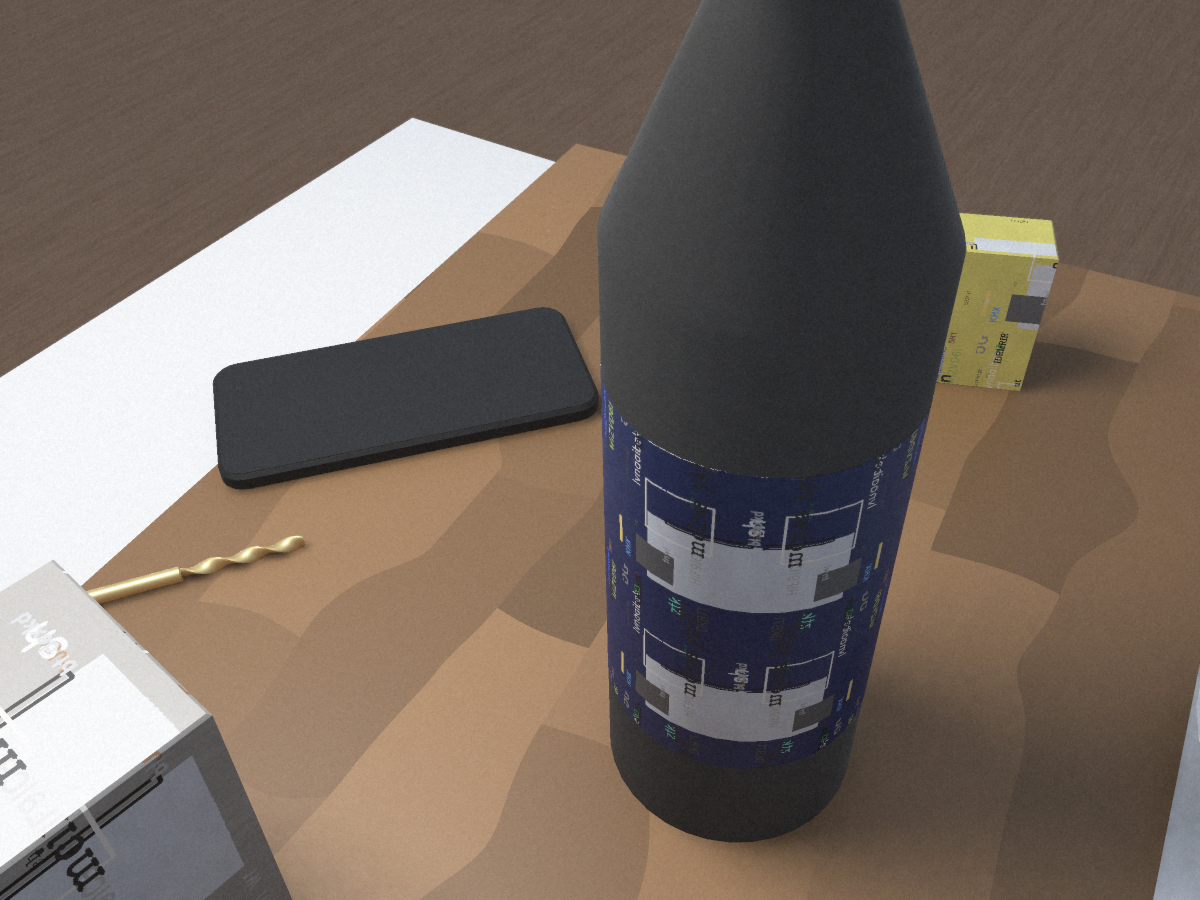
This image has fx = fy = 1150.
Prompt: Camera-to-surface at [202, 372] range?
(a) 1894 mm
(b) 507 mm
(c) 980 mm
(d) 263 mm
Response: (b)

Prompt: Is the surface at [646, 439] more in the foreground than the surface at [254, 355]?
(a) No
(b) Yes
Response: (b)

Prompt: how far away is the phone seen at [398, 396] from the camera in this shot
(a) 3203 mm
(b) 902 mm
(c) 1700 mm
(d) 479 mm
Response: (d)

